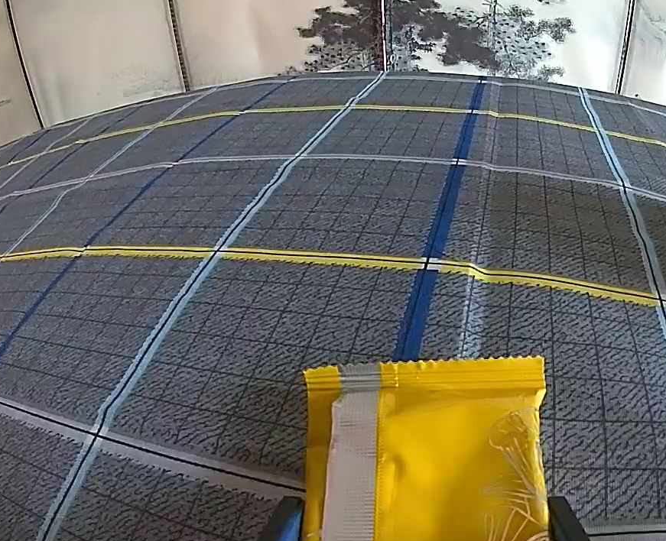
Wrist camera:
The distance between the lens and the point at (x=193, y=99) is five hundred eighteen millimetres.
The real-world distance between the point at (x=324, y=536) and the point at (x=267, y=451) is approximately forty-seven millimetres.
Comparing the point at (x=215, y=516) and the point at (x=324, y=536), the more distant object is the point at (x=215, y=516).
